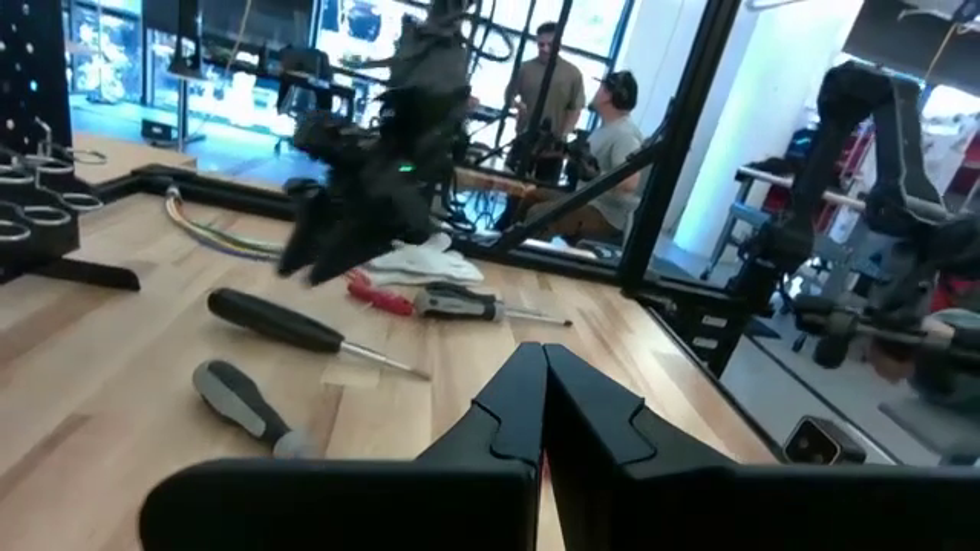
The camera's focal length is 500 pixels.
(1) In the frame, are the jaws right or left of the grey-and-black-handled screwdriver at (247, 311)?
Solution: Right
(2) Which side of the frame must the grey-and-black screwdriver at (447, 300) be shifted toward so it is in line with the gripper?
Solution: Right
